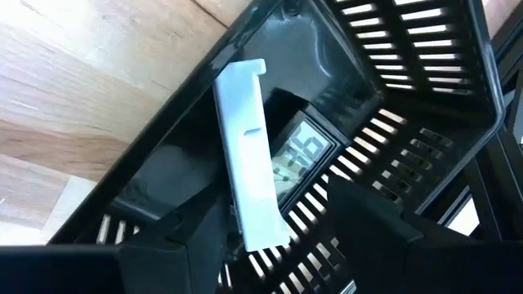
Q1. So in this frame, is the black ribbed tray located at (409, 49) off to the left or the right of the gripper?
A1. right

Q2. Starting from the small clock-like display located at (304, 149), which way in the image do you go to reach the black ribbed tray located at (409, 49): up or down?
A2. up

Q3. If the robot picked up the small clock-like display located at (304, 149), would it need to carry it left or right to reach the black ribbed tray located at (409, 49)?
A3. right

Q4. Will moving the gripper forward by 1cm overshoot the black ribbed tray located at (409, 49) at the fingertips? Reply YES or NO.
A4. NO

